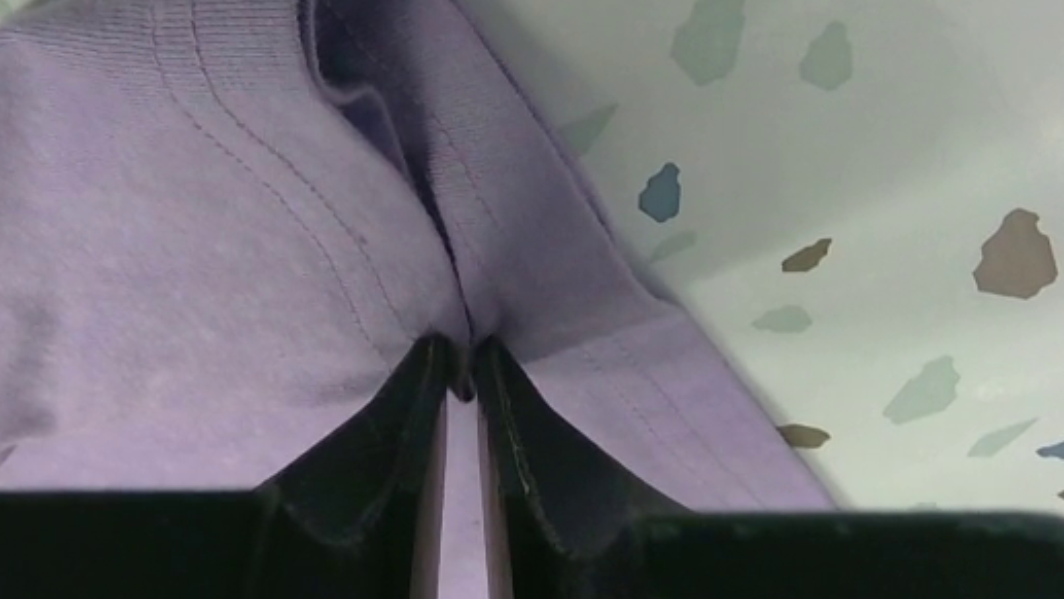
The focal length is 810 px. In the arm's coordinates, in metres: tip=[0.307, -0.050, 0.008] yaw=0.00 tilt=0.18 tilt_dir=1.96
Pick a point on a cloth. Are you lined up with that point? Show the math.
Cloth: at (155, 237)
Where the gripper would land: (459, 357)
Gap right in the picture ~ -0.050 m
Gap up in the picture ~ 0.027 m
Picture right, in the arm's axes = (cos(yaw), sin(yaw)) = (cos(0.00), sin(0.00)) = (1.000, 0.000)
Picture up, in the arm's axes = (-sin(yaw), cos(yaw)) = (0.000, 1.000)
Move = gap right * picture right + gap up * picture up = -0.050 * (1.000, 0.000) + 0.027 * (0.000, 1.000) = (-0.050, 0.027) m
Target = tip + move = (0.307, -0.050) + (-0.050, 0.027) = (0.257, -0.023) m
Distance to move = sqrt((-0.050)**2 + 0.027**2) = 0.057 m
Lined up (within 0.02 m)? 0.057 >= 0.02, so no
